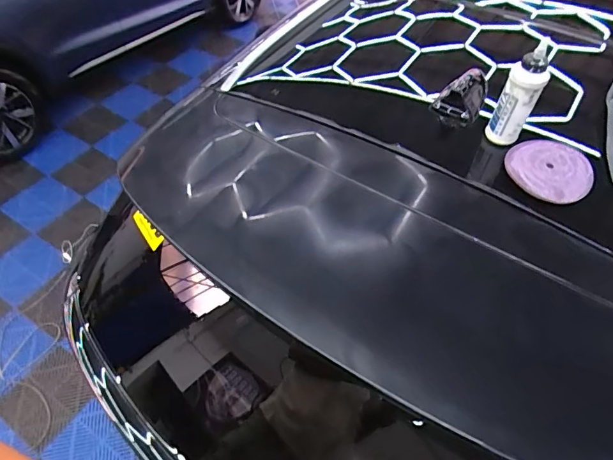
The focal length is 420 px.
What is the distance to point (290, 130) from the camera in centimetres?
90.9

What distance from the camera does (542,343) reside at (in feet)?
1.984

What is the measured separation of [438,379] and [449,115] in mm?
548

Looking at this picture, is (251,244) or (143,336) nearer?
(251,244)

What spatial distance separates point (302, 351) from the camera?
1087mm

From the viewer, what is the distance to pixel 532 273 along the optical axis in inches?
24.25

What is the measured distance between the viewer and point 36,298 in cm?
222.0

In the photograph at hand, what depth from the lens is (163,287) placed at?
1.947 m

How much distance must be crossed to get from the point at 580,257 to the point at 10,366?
253.8 centimetres

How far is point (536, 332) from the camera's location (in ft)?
2.003

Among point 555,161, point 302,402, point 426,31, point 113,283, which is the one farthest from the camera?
point 426,31

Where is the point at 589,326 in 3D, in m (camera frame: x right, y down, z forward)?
(0.402, 0.136, 0.590)

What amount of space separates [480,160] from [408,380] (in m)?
0.471

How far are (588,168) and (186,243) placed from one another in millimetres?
723

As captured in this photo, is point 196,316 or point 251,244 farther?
point 196,316

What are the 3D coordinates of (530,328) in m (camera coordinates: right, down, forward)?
(0.332, 0.146, 0.614)

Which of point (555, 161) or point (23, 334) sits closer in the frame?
point (555, 161)

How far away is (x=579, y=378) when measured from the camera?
1.888 feet

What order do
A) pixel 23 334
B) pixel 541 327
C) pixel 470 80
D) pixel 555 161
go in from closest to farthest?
pixel 541 327 → pixel 555 161 → pixel 470 80 → pixel 23 334

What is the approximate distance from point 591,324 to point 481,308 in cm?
14.5

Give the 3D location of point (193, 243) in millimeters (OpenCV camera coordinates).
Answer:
(-196, 24, 722)

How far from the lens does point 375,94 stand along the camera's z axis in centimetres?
209.2

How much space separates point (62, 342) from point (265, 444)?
1.799 metres
